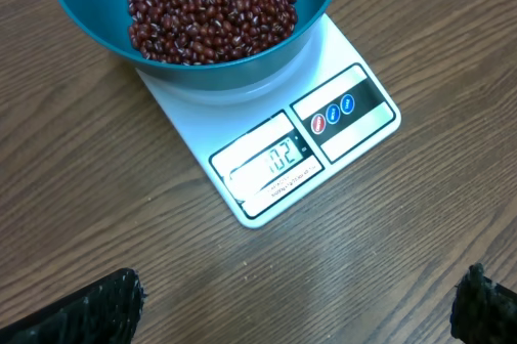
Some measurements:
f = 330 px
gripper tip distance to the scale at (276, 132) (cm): 17
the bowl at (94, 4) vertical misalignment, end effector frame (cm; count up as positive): 8
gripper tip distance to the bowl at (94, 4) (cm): 22
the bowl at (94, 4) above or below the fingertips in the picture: above
